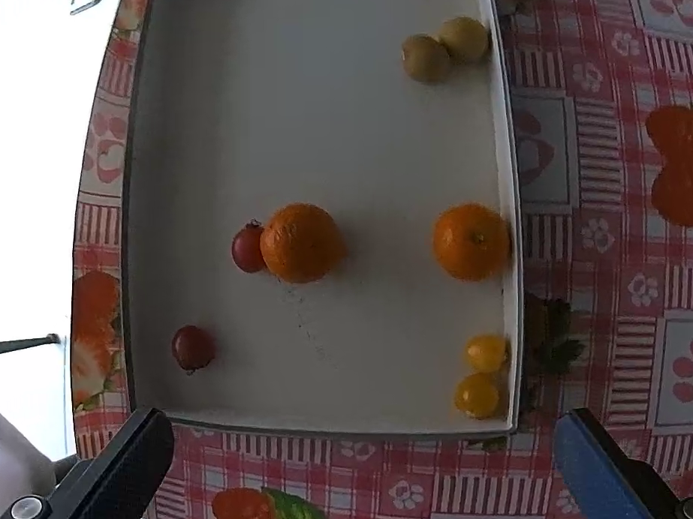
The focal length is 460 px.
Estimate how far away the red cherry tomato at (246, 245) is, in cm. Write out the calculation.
Real size ≈ 2.5 cm
Endpoints: (245, 225), (249, 272)
Size in the image = √((249 − 245)² + (272 − 225)²) = 47 px
Depth = focal length × real size / size in the image = 460 × 2.5 / 47 = 24.5 cm
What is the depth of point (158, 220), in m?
0.272
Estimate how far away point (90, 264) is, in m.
0.260
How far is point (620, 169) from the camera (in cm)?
23.3
